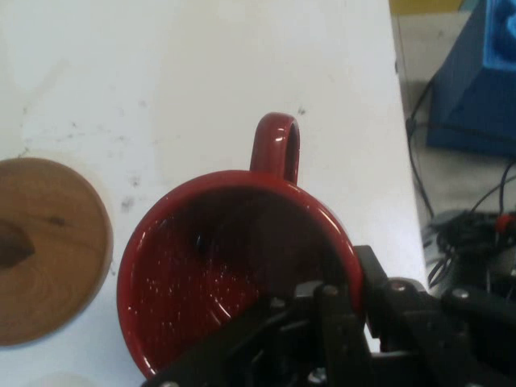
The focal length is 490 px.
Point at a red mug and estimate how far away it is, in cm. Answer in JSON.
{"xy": [201, 273], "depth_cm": 22.6}
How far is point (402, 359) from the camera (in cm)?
11.0
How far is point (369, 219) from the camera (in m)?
0.392
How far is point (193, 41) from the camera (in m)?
0.450
